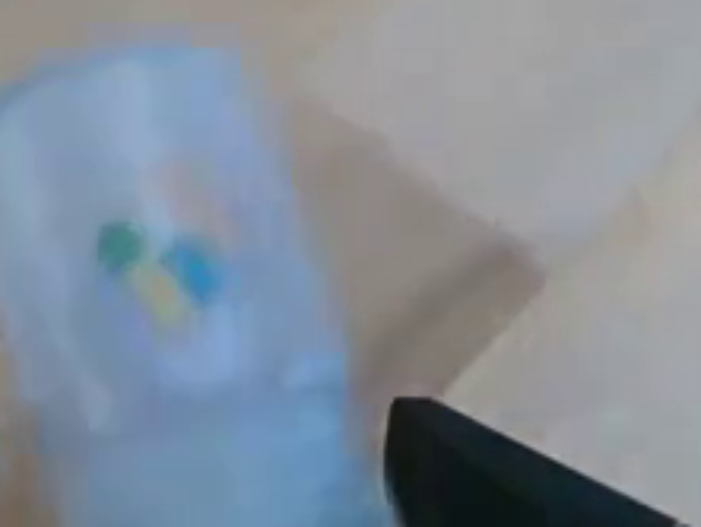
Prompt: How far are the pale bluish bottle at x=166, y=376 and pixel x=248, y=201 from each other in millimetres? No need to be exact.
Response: 23 mm.

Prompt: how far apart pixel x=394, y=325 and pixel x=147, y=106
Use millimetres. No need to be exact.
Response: 42 mm.

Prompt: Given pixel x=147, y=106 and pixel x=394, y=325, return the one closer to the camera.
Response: Pixel x=147, y=106.

